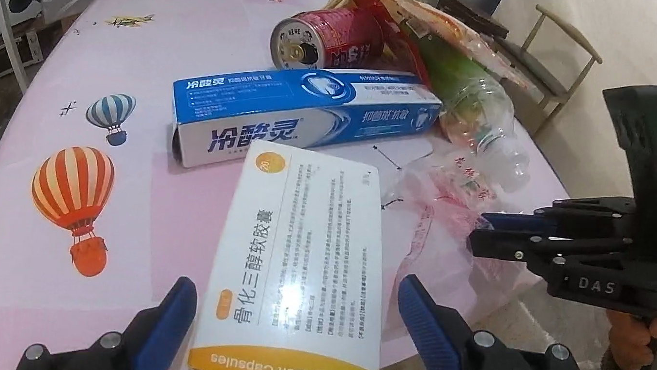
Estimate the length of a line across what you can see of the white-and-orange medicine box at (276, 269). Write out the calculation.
True size ≈ 6.9 cm
Opposite edges: (216, 254), (381, 295)
Apparent size = √((381 − 216)² + (295 − 254)²) = 170 px
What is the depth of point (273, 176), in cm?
14.0
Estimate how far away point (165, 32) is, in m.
0.27
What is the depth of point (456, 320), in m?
0.08
